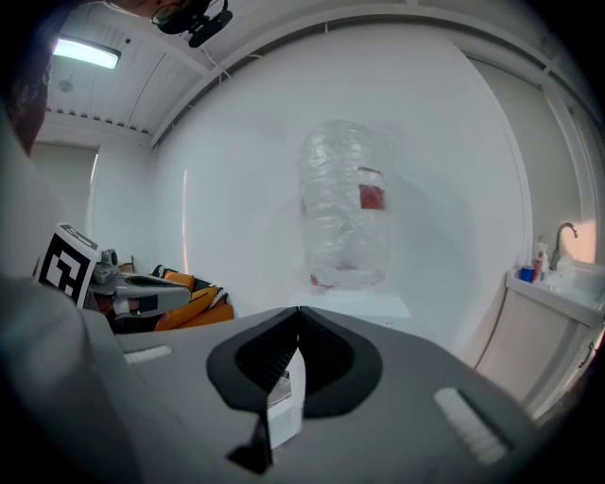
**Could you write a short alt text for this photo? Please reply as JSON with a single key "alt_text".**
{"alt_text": "Fisheye view from a gripper with black fingers, facing a clear plastic-wrapped bundle against a white wall"}

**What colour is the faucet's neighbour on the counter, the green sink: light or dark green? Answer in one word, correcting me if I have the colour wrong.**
White

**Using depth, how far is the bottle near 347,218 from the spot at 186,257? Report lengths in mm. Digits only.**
1524

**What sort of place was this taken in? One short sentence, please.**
It was taken indoors, in a white-walled room with a sink on one side.

